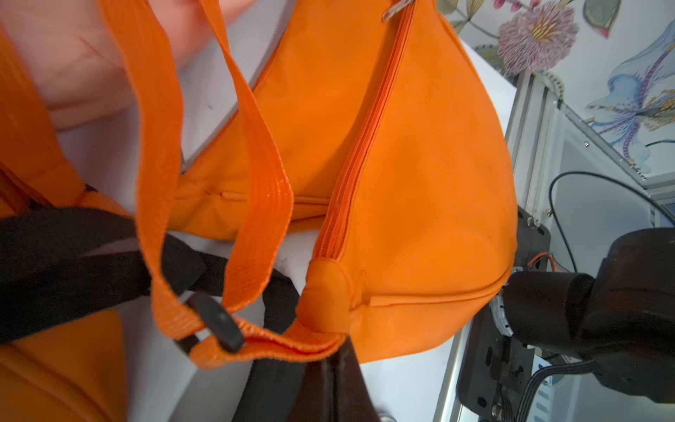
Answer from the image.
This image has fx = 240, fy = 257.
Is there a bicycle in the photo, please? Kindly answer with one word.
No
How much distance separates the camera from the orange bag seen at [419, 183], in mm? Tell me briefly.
It's 188 mm away.
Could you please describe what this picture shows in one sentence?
Orange bags with zips and straps lie on a pale surface, with black robotic equipment at the right and a floral pattern in the top right corner.
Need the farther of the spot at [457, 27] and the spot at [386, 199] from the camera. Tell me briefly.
The spot at [457, 27] is further.
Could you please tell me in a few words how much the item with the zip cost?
The photo can't show its price.
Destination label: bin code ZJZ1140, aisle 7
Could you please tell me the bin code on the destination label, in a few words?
ZJZ1140
